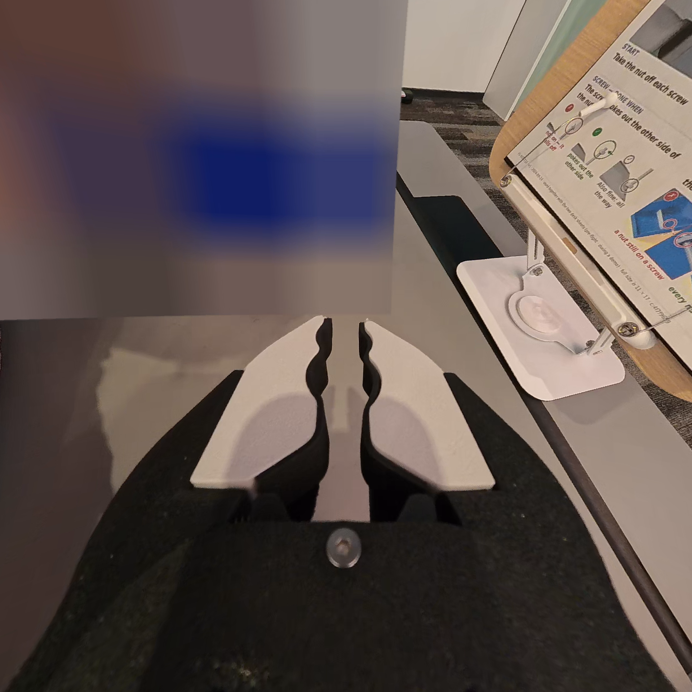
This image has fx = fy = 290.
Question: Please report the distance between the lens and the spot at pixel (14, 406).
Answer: Around 26.0 centimetres

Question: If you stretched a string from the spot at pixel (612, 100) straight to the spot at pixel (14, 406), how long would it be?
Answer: Around 58.7 centimetres

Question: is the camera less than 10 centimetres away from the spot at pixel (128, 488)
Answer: Yes

